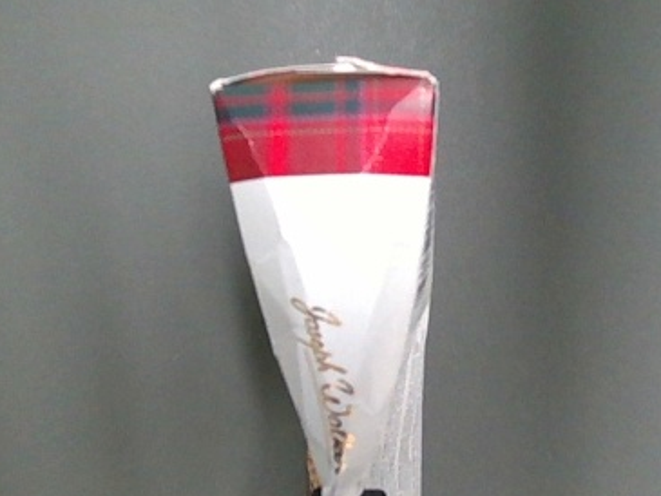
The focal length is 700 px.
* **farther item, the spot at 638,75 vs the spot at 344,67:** the spot at 638,75
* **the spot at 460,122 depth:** 338 mm
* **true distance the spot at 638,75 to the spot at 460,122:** 91 mm
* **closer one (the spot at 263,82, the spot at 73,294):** the spot at 263,82
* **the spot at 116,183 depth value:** 338 mm
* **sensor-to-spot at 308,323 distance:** 140 mm
